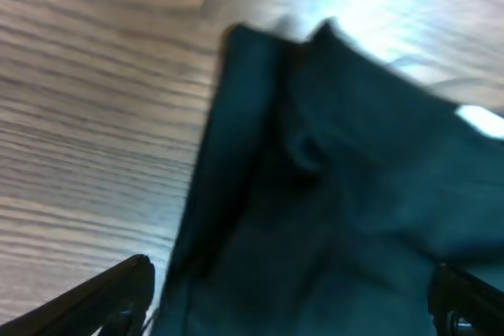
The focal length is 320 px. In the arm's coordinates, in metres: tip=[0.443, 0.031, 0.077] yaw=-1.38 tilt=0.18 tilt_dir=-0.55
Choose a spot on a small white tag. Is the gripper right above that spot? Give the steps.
Small white tag: pixel (488, 121)
Where the gripper would land: (274, 174)
Gap right in the picture ≈ 0.120 m
Gap up in the picture ≈ 0.029 m
Picture right, in the arm's axes = (cos(yaw), sin(yaw)) = (cos(-1.38), sin(-1.38)) = (0.190, -0.982)
Picture up, in the arm's axes = (-sin(yaw), cos(yaw)) = (0.982, 0.190)
Move = gap right × picture right + gap up × picture up = 0.120 × (0.190, -0.982) + 0.029 × (0.982, 0.190) = (0.051, -0.112) m
Goal = tip + move = (0.443, 0.031) + (0.051, -0.112) = (0.494, -0.081) m
Length of the move = √(0.051² + (-0.112)²) = 0.123 m
Lined up (within 0.02 m)? 0.123 ≥ 0.02, so no
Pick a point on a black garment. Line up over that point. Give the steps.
Black garment: pixel (372, 209)
Where the gripper would land: (274, 174)
Gap right in the picture ≈ 0.057 m
Gap up in the picture ≈ -0.022 m
Picture right, in the arm's axes = (cos(yaw), sin(yaw)) = (cos(-1.38), sin(-1.38)) = (0.190, -0.982)
Picture up, in the arm's axes = (-sin(yaw), cos(yaw)) = (0.982, 0.190)
Move = gap right × picture right + gap up × picture up = 0.057 × (0.190, -0.982) + (-0.022) × (0.982, 0.190) = (-0.011, -0.060) m
Goal = tip + move = (0.443, 0.031) + (-0.011, -0.060) = (0.432, -0.029) m
Length of the move = √((-0.011)² + (-0.060)²) = 0.061 m
Lined up before moving (within 0.02 m)? 0.061 ≥ 0.02, so no
